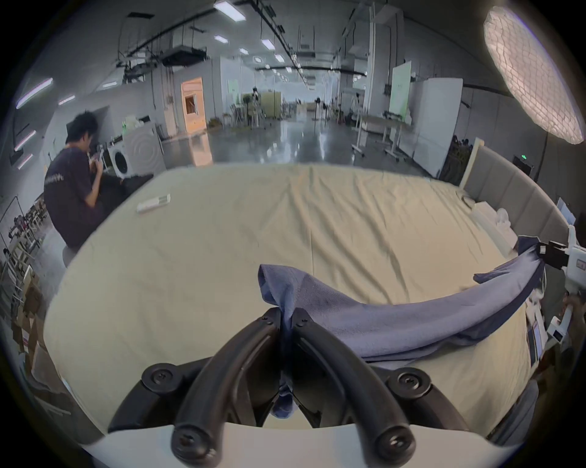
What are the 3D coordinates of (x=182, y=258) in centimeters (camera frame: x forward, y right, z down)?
(35.2, -25.9, 5.5)

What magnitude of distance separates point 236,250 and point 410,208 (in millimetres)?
587

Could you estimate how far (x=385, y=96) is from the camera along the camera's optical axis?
370.8 centimetres

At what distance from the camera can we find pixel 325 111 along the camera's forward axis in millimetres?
5542

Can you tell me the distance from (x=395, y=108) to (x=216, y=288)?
460.3cm

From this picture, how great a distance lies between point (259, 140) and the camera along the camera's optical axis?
11.510 feet

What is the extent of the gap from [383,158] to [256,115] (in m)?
4.28

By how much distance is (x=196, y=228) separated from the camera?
43.5 centimetres

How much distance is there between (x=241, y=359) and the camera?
0.185 feet

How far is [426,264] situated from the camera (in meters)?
0.35

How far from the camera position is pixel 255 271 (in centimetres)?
33.5

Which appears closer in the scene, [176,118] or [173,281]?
[173,281]

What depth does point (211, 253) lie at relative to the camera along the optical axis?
367 millimetres

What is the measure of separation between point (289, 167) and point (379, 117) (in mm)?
2703

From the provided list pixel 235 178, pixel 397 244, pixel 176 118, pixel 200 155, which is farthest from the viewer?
pixel 176 118

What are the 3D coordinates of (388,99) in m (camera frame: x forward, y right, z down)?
(3.740, 2.949, -4.204)

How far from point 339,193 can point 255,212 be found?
29.5cm

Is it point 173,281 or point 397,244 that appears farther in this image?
point 397,244

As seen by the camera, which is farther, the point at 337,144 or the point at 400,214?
the point at 337,144

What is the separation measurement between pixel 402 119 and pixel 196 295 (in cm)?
407.6

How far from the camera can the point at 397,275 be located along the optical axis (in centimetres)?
32.8

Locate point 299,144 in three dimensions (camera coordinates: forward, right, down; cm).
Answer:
(317.7, 12.9, -180.8)

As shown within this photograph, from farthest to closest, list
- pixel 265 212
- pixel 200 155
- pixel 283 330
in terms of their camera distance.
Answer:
pixel 200 155 → pixel 265 212 → pixel 283 330
